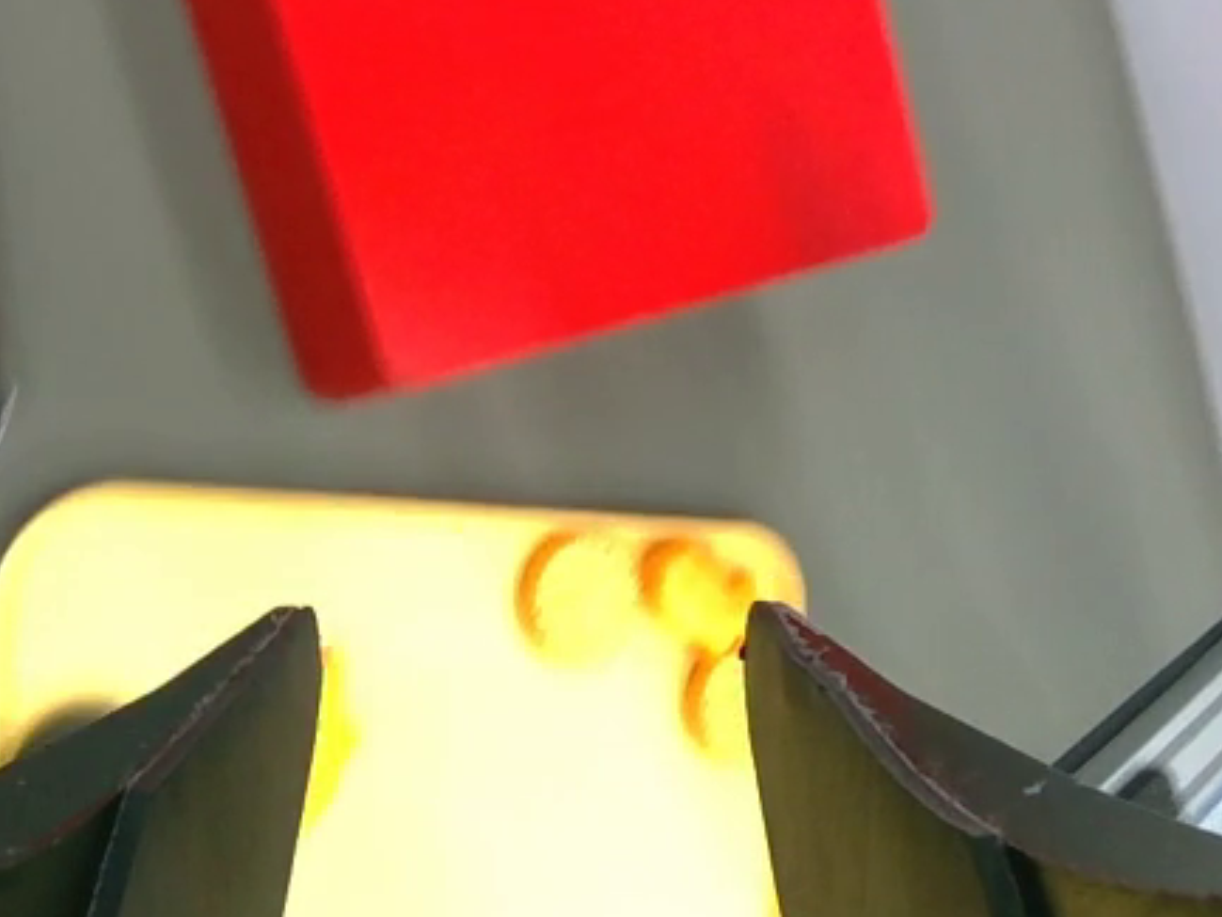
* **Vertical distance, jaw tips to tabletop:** 225 millimeters
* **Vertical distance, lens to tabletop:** 354 millimeters
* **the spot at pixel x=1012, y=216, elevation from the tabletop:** 0 millimeters
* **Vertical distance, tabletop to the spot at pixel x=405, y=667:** 0 millimeters
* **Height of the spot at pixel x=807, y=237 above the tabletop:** 65 millimeters
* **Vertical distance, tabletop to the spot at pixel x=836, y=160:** 66 millimeters
